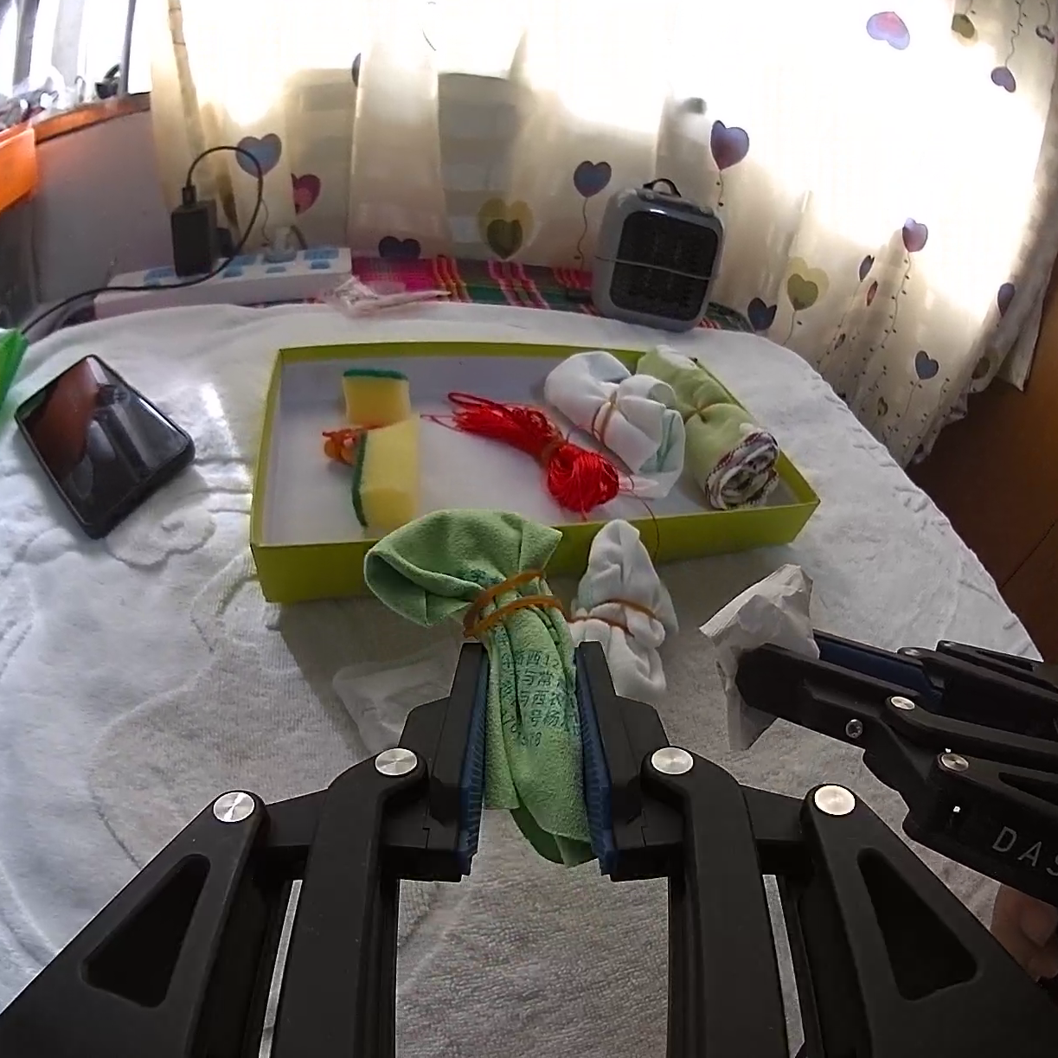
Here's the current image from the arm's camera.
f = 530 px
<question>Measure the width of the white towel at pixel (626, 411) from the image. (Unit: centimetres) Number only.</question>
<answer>4.8</answer>
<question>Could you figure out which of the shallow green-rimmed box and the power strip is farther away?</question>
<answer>power strip</answer>
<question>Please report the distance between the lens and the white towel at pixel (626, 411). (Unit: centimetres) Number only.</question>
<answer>27.5</answer>
